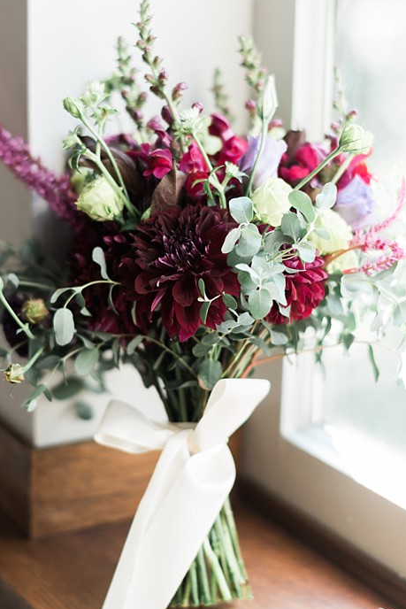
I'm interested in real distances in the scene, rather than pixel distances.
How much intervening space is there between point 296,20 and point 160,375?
1.36ft

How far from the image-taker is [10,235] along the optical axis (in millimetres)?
1063

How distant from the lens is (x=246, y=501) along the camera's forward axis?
1169 mm

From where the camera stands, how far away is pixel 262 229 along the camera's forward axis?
785 millimetres

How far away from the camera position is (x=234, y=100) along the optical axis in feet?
3.57

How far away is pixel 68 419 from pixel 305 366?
272 millimetres

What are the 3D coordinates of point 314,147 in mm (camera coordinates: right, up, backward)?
(101, 142, -867)

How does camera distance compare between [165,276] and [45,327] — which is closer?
[165,276]

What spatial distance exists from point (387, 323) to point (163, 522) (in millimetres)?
272

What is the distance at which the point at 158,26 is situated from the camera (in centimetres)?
102

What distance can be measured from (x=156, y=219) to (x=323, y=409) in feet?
1.35

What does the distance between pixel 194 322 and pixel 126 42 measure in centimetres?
40

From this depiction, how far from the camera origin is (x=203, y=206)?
757 mm

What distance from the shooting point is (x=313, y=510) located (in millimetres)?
1068

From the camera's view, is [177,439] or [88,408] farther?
[88,408]

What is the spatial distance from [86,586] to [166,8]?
24.1 inches

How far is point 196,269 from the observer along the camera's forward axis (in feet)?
2.39

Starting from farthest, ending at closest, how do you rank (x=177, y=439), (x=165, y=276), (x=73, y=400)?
(x=73, y=400), (x=177, y=439), (x=165, y=276)

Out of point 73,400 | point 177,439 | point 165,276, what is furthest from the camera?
point 73,400

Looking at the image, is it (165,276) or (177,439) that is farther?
(177,439)

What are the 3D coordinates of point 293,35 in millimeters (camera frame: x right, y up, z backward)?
(96, 286, -1019)

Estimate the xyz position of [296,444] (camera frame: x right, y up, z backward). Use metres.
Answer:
(0.10, -0.16, -1.08)

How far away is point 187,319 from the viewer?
73cm
